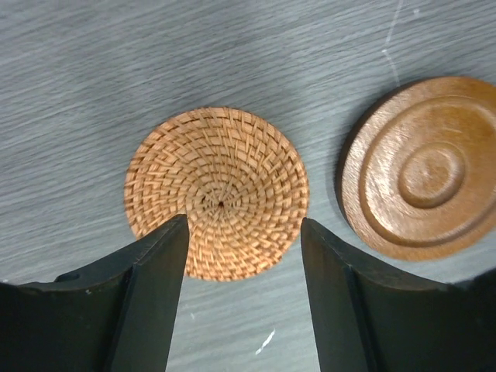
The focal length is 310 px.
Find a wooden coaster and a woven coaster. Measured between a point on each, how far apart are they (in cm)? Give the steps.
Wooden coaster: pixel (415, 180), depth ≈ 17.7 cm
Woven coaster: pixel (218, 166), depth ≈ 16.9 cm
Offset in the image plane ≈ 11.5 cm
Depth offset = 17.7 − 16.9 = 0.8 cm
Total distance = √(offset in the image plane² + depth offset²) = √(11.5² + 0.8²) = 11.5 cm
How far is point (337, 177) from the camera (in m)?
0.176
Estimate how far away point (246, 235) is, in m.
0.183
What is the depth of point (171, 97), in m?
0.162
